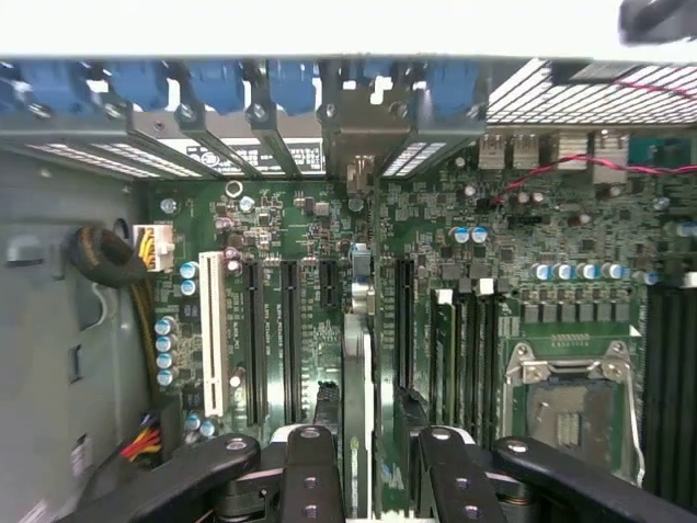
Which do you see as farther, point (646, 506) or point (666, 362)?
point (666, 362)

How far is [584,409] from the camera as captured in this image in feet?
0.797

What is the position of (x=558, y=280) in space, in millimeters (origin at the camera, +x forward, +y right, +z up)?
(239, 117, -10)

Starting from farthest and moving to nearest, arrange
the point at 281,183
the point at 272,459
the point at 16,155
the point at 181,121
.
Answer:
the point at 281,183 > the point at 16,155 > the point at 181,121 > the point at 272,459

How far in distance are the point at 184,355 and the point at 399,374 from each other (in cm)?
11.8

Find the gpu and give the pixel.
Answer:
(360, 360)

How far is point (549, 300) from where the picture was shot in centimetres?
24.0

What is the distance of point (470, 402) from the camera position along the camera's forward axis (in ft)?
0.790

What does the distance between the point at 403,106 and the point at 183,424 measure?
201mm

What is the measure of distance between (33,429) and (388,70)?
0.168m

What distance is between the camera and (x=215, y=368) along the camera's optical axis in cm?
22.3

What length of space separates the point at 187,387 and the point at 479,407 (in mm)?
162

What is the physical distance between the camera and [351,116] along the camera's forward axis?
4.70 inches

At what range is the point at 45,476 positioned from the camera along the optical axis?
0.511ft

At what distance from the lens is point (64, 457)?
166 millimetres

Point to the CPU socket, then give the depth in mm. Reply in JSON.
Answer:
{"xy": [569, 398], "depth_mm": 242}

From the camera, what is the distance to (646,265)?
24.0 centimetres

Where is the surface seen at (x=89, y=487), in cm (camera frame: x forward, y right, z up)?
(17.5, -10.7, -9.4)

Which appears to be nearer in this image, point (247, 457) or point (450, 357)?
point (247, 457)
